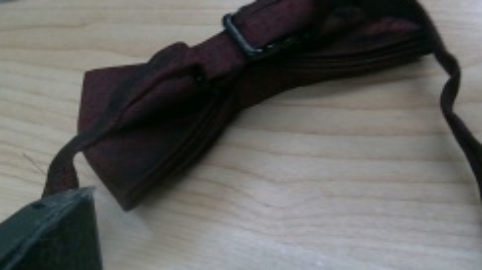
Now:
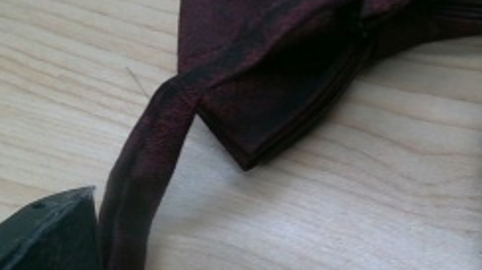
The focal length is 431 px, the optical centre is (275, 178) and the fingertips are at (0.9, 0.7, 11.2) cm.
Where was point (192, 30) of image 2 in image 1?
[92, 98]
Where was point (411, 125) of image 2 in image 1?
[272, 159]
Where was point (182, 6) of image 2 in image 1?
[85, 79]
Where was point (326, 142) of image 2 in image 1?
[203, 182]
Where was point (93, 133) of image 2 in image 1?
[23, 195]
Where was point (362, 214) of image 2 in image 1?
[228, 240]
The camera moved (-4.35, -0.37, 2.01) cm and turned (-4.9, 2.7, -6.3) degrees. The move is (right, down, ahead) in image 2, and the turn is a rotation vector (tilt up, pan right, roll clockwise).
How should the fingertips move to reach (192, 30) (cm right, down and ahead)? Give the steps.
In image 1: (92, 98)
Lens distortion: small
With the camera's turn undone = (92, 98) rotated by (4.9, -2.7, 6.3) degrees = (76, 35)
Disparity in x = 76 - 192 = -116 px
Pixels from centre = 76 - 275 = -199 px
Depth = (focal length * move right - pixels from centre * move ahead) / disparity = (431 * (-4.35) - (-199) * 2.01) / (-116) = (-1874.85 - (-399.99)) / (-116) = -1474.86 / (-116) = 12.7 cm
Right of the camera = (x - centre x) * depth / focal length = (192 - 275) * 12.7 / 431 = -2.4 cm
Down from the camera = (y - centre y) * depth / focal length = (30 - 178) * 12.7 / 431 = -4.4 cm
Offset = (right, down, depth) - fingertips = (-2.4, -4.4, 12.7) - (0.9, 0.7, 11.2) = (-3.3, -5.1, 1.5) cm
Is that point where the fingertips would close? no
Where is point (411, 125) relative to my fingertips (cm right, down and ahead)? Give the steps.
In image 1: (272, 159)
Lens distortion: small
With the camera's turn undone = (272, 159) rotated by (4.9, -2.7, 6.3) degrees = (256, 121)
Disparity in x = 256 - 411 = -155 px
Pixels from centre = 256 - 275 = -19 px
Depth = (focal length * move right - pixels from centre * move ahead) / disparity = (431 * (-4.35) - (-19) * 2.01) / (-155) = (-1874.85 - (-38.19)) / (-155) = -1836.66 / (-155) = 11.8 cm
Right of the camera = (x - centre x) * depth / focal length = (411 - 275) * 11.8 / 431 = 3.7 cm
Down from the camera = (y - centre y) * depth / focal length = (125 - 178) * 11.8 / 431 = -1.5 cm
Offset = (right, down, depth) - fingertips = (3.7, -1.5, 11.8) - (0.9, 0.7, 11.2) = (2.8, -2.2, 0.6) cm
Is that point where the fingertips would close? no
